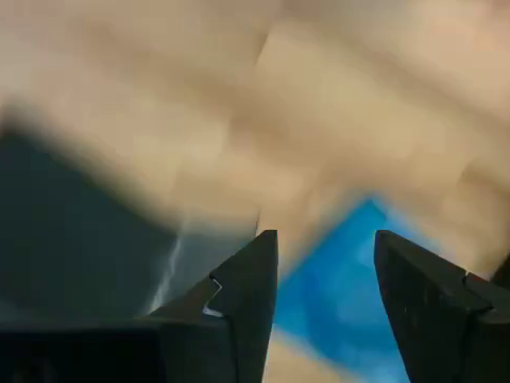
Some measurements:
Does the dark grey case at 58,234 appear on the left or right relative to the tool tip?
left
Ignoring left-right and up-down, how far ahead of the fingers along the approach axis is the dark grey case at 58,234? Give it in cm. Round it. Just the number.
12
